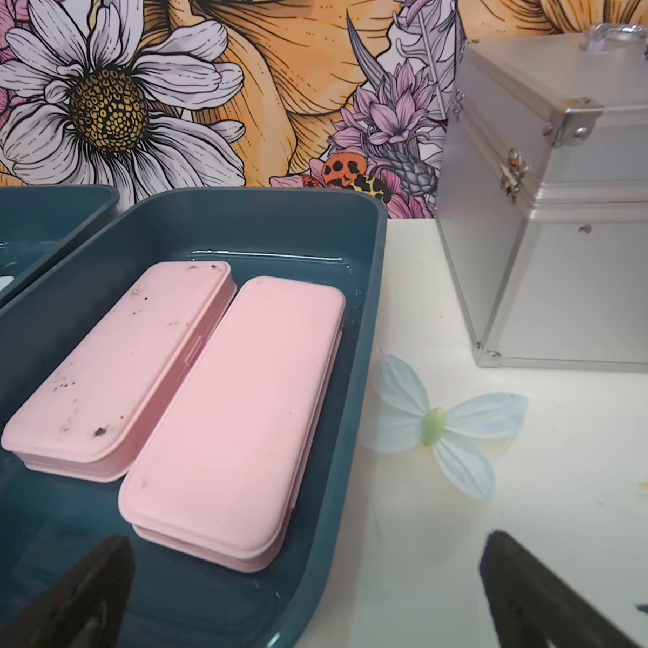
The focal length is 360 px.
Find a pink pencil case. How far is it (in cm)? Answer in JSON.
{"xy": [78, 430], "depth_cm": 21.7}
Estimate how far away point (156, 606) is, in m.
0.18
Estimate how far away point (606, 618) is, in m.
0.16
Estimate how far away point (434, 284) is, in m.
0.34
